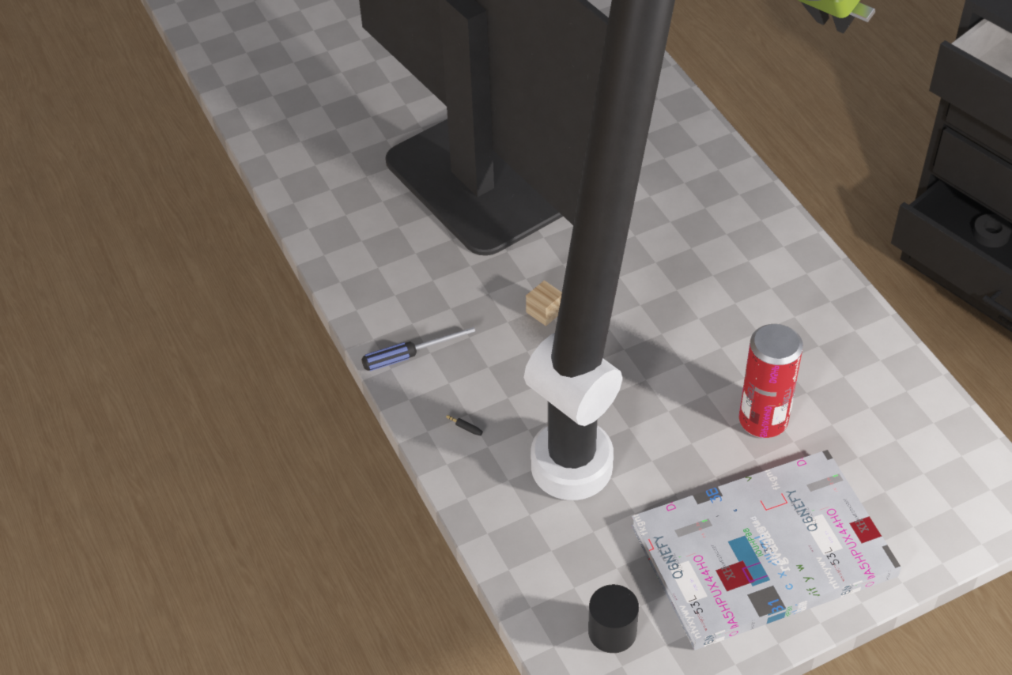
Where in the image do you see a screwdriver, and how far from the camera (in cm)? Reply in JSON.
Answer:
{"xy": [402, 352], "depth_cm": 173.0}

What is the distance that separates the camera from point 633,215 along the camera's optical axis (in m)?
1.88

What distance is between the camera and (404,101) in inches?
79.28

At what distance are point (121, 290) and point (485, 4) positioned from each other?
147.1cm

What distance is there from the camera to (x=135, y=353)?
2.85 metres

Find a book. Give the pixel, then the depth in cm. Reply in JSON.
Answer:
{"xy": [763, 548], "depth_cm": 155.6}

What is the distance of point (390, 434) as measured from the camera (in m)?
1.69

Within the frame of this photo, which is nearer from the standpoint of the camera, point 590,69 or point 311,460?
point 590,69

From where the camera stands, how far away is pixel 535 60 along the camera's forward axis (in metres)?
1.65

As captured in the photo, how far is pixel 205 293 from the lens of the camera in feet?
9.65

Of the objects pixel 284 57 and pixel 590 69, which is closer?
pixel 590 69

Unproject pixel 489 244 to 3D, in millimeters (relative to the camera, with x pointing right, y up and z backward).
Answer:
(-19, 109, -1837)

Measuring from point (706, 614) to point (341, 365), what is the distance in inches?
55.77

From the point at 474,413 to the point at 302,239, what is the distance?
335 millimetres

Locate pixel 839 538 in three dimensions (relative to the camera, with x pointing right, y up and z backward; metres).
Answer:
(0.332, -0.201, -1.561)

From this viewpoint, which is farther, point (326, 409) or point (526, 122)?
point (326, 409)

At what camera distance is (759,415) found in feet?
5.35

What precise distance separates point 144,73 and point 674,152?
1.74m

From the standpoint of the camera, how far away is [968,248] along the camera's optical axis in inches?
104.27
